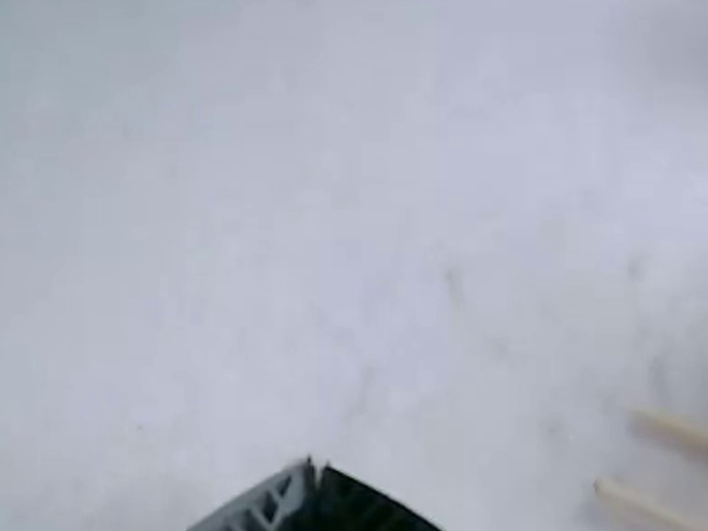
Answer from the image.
From the camera, how far is the spot at pixel 380,345 in inches?
=> 8.6 inches or so.
Looking at this photo, what's the depth of the spot at pixel 539,165 in inches?
=> About 9.7 inches.
How far into the scene is the spot at pixel 705,0, counting from the camera in inches?
=> The depth is 10.8 inches.
What depth would a depth sensor at the camera report for the spot at pixel 531,303 in inches?
=> The camera is 8.6 inches from the spot at pixel 531,303.
Of the two, the spot at pixel 256,411 and the spot at pixel 551,77, which is closest to the camera?
=> The spot at pixel 256,411, it seems.
Find the distance between the spot at pixel 703,176 and the camera. Answer in inches.
=> 9.2 inches.
Calculate the distance from the spot at pixel 531,303 to the spot at pixel 539,165. Answer in inches.
=> Around 1.9 inches.
